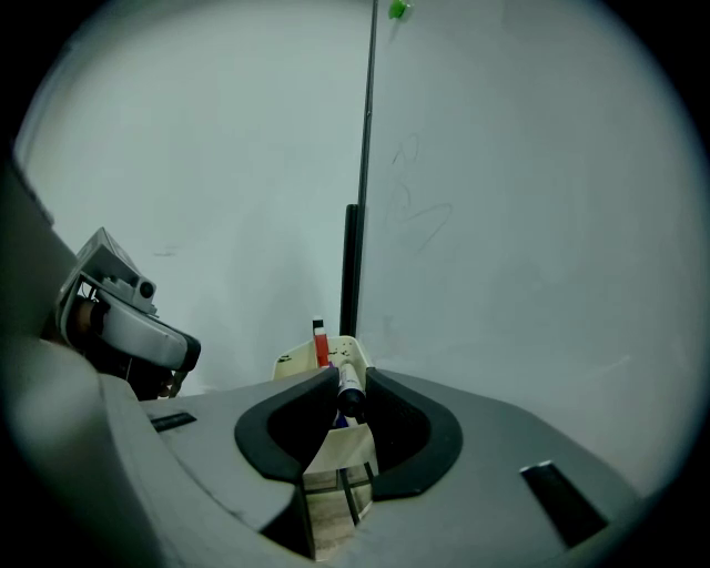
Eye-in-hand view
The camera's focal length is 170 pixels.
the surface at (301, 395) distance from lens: 7 centimetres
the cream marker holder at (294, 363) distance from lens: 20 centimetres
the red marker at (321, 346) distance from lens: 18 centimetres
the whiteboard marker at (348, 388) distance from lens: 9 centimetres
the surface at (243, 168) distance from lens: 37 centimetres
